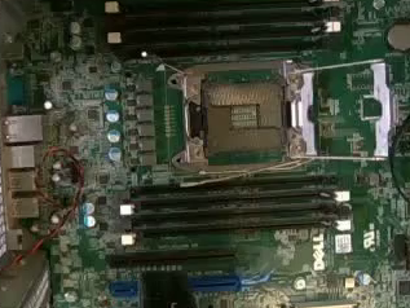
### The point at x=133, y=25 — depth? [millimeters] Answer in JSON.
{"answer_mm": 343}

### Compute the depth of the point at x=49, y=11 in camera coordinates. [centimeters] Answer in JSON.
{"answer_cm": 33.9}

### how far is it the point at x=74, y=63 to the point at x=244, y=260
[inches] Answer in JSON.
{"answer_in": 7.2}

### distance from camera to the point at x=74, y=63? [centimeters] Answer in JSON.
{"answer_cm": 34.4}

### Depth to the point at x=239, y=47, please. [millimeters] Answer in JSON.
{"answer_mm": 361}

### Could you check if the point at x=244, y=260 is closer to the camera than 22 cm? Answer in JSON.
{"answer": false}

